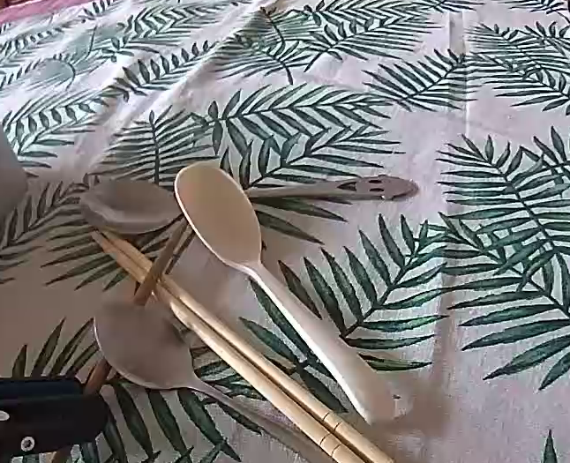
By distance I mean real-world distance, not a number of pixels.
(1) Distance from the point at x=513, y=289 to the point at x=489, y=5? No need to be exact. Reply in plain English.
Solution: The distance of the point at x=489, y=5 from the point at x=513, y=289 is about 377 mm.
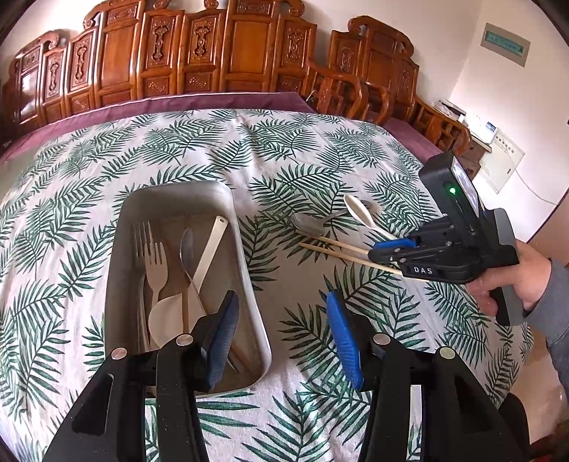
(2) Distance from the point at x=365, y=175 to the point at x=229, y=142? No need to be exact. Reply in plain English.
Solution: The distance of the point at x=229, y=142 from the point at x=365, y=175 is about 272 mm.
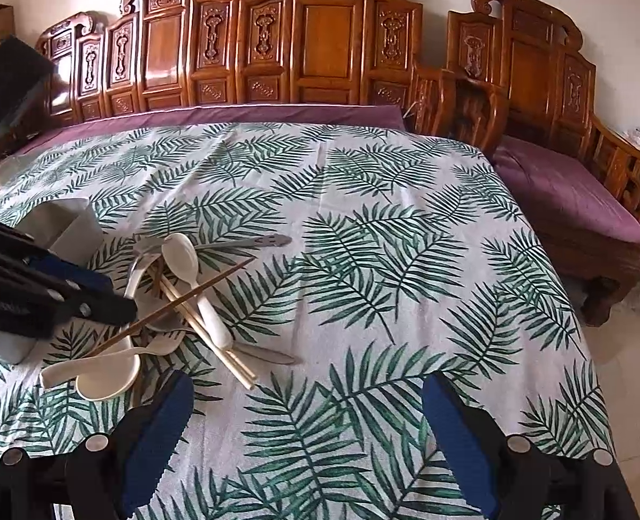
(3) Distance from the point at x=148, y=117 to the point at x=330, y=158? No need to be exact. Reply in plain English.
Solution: The distance of the point at x=330, y=158 from the point at x=148, y=117 is about 1051 mm.
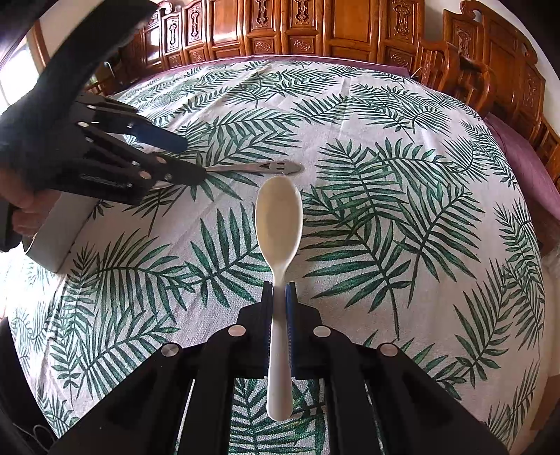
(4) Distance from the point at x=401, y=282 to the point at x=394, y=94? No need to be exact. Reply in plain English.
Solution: The distance of the point at x=394, y=94 from the point at x=401, y=282 is about 327 mm.
